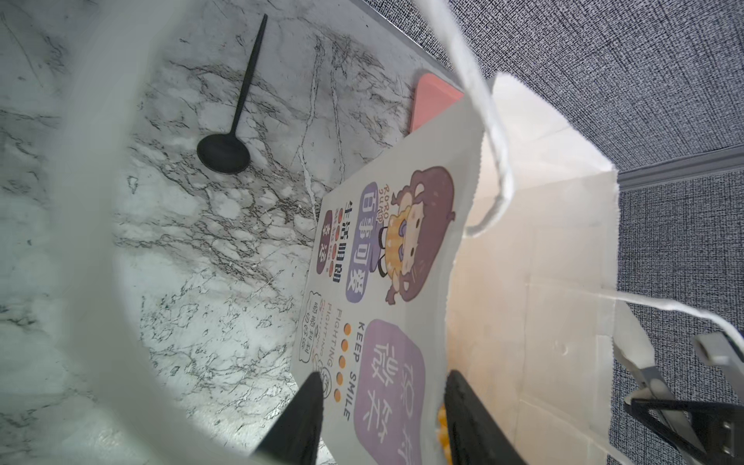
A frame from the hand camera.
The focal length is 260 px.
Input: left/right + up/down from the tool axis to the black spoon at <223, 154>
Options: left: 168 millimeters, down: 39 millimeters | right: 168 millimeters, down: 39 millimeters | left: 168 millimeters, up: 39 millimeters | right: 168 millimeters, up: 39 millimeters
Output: left: 168 millimeters, up: 39 millimeters
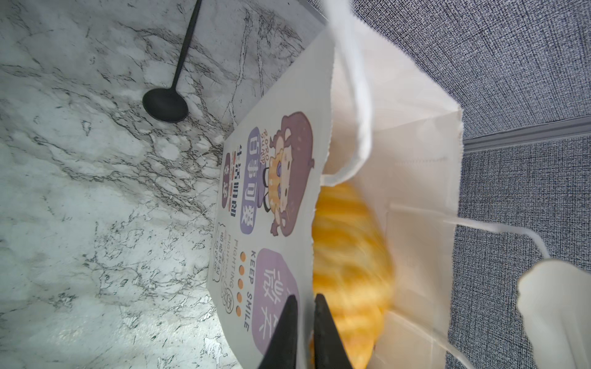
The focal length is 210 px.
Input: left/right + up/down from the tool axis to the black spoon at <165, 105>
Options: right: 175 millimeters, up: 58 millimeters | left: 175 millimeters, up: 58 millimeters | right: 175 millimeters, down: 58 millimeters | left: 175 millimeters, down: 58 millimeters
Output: left: 175 millimeters, up: 58 millimeters
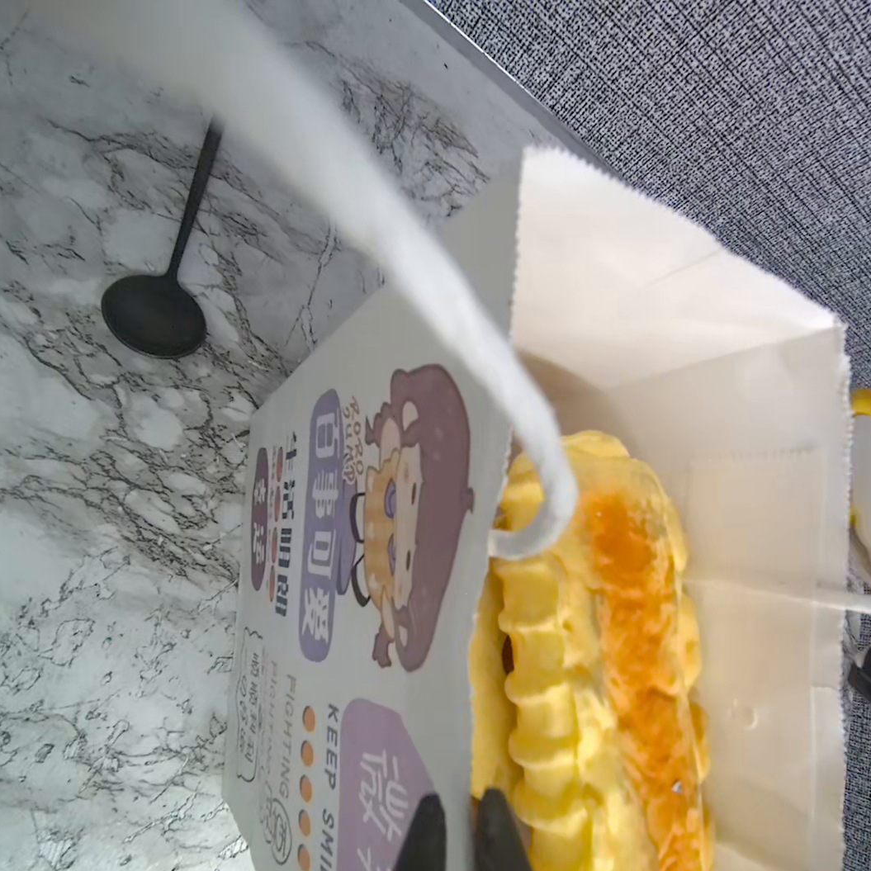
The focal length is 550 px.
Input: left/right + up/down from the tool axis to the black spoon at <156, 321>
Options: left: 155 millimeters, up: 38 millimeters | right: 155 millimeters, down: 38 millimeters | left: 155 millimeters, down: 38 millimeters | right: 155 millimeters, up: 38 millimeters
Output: left: 155 millimeters, up: 38 millimeters
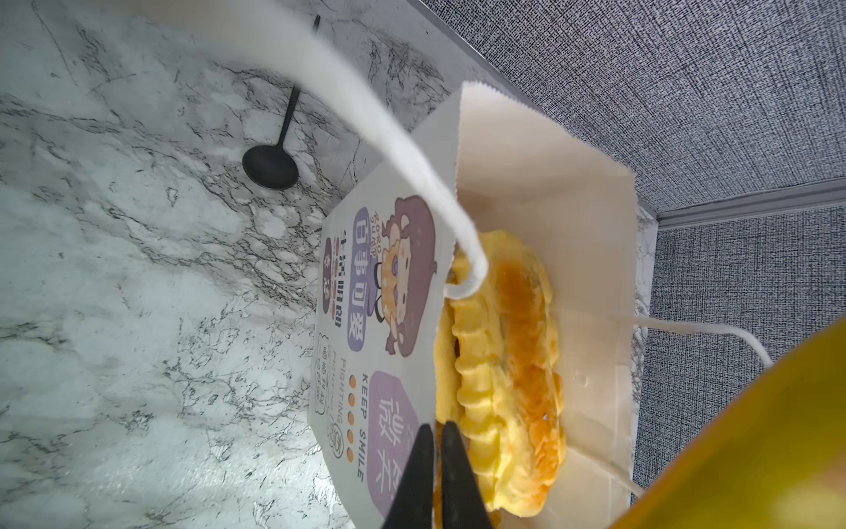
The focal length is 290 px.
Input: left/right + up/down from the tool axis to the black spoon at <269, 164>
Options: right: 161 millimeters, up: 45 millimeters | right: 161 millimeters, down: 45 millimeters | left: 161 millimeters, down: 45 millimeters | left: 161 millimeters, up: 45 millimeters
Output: left: 161 millimeters, up: 45 millimeters
